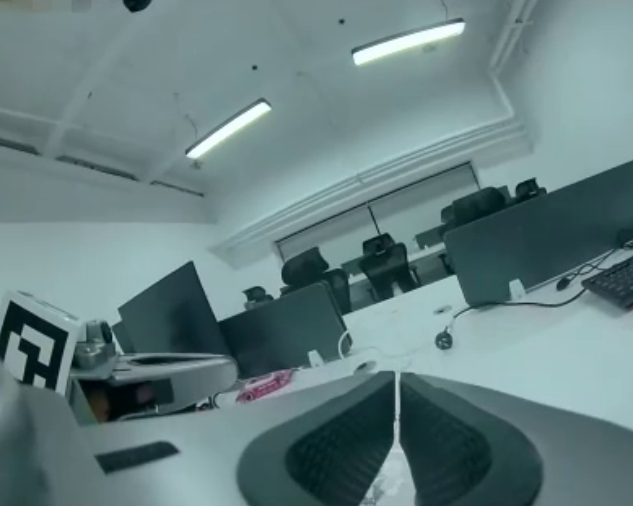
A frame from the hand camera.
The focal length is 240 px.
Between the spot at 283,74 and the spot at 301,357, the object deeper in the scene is the spot at 283,74.
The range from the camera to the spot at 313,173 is 3.78 m.
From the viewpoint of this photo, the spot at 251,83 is 2.79 m away.
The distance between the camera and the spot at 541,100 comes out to 1.99 m.
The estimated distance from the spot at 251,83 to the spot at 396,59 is 1.90 m.
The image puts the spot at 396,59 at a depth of 2.68 m.
